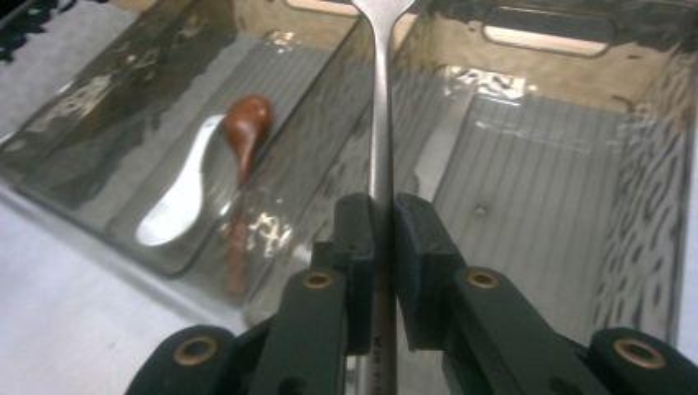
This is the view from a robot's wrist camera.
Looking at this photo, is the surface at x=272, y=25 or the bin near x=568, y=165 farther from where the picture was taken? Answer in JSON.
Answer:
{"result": "surface at x=272, y=25"}
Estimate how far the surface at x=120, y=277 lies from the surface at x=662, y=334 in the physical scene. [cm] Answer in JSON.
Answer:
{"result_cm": 31.6}
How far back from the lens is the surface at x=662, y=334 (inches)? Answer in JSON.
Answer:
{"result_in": 5.1}
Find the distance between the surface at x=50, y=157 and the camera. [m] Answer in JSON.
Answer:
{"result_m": 0.271}
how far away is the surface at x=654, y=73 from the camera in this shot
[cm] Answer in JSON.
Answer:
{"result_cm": 22.9}
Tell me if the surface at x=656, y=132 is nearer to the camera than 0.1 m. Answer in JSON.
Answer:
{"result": false}
